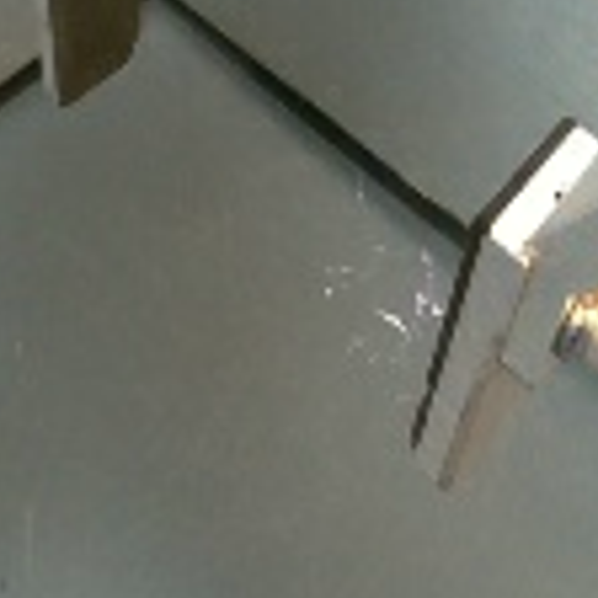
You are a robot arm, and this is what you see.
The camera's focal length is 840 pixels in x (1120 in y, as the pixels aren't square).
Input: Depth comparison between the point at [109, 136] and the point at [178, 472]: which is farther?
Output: The point at [109, 136].
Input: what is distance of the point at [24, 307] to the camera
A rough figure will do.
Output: ~0.30 metres.
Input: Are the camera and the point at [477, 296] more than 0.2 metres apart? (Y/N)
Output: N.
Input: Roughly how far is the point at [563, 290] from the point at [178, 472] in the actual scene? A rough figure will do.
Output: ~0.18 metres.
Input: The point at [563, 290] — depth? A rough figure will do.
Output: ~0.11 metres.
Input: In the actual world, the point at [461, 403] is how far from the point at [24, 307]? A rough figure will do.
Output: ~0.21 metres.
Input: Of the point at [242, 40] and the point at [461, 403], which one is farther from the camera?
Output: The point at [242, 40].
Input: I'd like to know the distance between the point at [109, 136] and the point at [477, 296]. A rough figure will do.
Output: ~0.26 metres.
